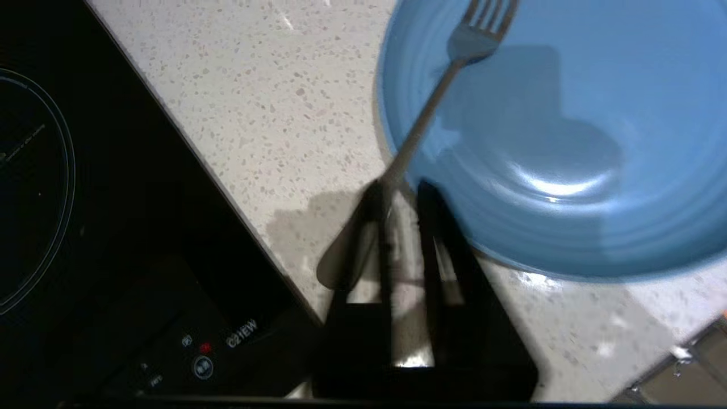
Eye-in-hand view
lens-to-silver fork at (434, 99) distance - 19 cm.
distance camera to the surface at (665, 357) - 17 cm.
camera proximity the surface at (235, 40) vs the surface at (687, 162) - The surface at (687, 162).
the surface at (715, 222) distance to camera - 16 cm.
